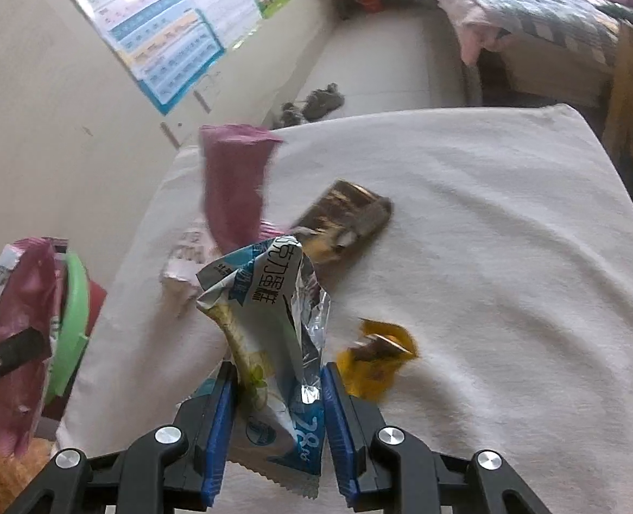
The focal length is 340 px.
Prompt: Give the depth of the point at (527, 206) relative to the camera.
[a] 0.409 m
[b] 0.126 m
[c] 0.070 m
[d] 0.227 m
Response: d

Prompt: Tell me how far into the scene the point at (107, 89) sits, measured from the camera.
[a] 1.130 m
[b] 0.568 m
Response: b

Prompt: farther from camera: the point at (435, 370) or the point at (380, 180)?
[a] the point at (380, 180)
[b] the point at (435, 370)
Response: a

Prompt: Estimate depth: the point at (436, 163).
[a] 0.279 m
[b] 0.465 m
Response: a

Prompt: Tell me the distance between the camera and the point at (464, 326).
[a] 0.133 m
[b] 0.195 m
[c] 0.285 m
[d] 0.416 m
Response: b

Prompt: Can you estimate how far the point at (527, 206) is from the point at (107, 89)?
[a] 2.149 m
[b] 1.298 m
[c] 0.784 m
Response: c

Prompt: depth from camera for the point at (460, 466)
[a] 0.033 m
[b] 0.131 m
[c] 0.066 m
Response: c

